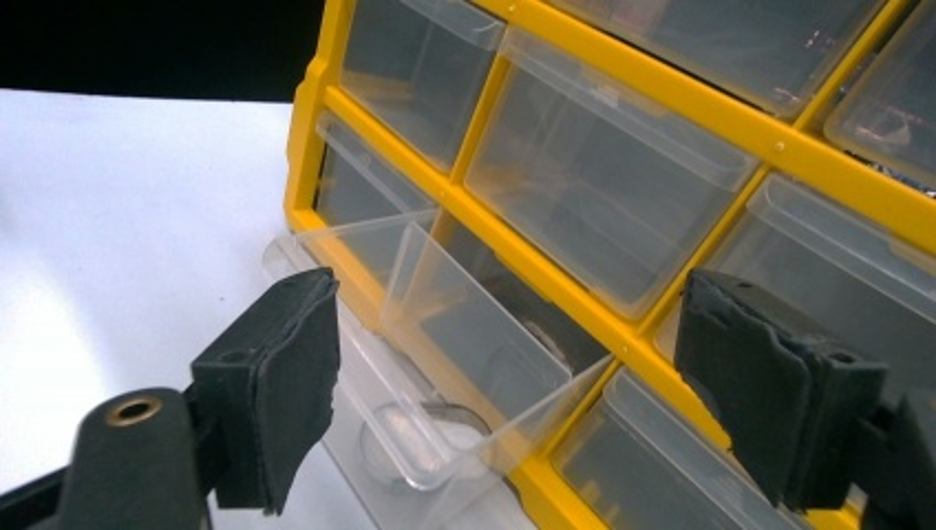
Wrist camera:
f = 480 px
Should the camera pan left to bring the organizer at pixel (881, 122) to the centre of the shot?
No
Would cropping away the right half of this picture keep the part of the organizer at pixel (881, 122) in view?
No
